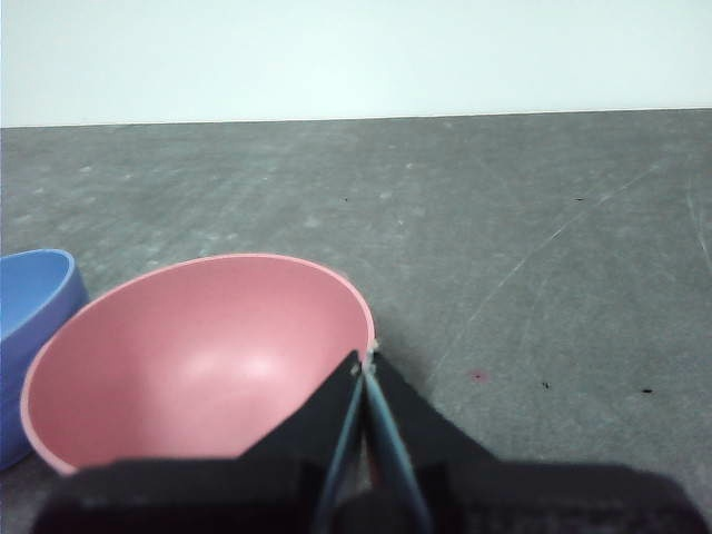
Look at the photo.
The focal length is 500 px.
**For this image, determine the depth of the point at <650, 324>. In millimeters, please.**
The depth is 321 mm.

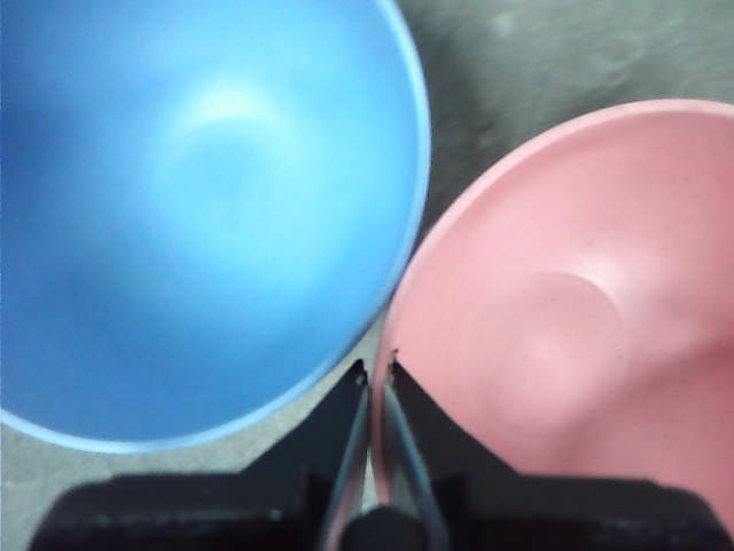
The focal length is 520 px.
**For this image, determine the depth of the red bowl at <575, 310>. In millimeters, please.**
The depth is 180 mm.

